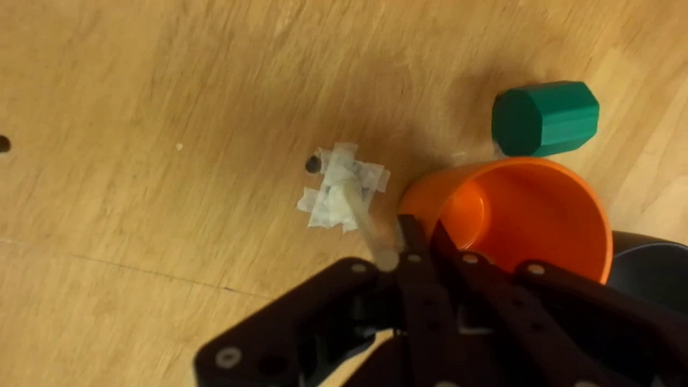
The camera's distance to the surface at (80, 365) comes out to 20.1 cm.
The camera's distance to the surface at (145, 35) comes out to 16.6 cm.
The camera's distance to the cup at (538, 207) comes out to 19.7 cm.
The camera's distance to the surface at (64, 233) comes out to 17.9 cm.
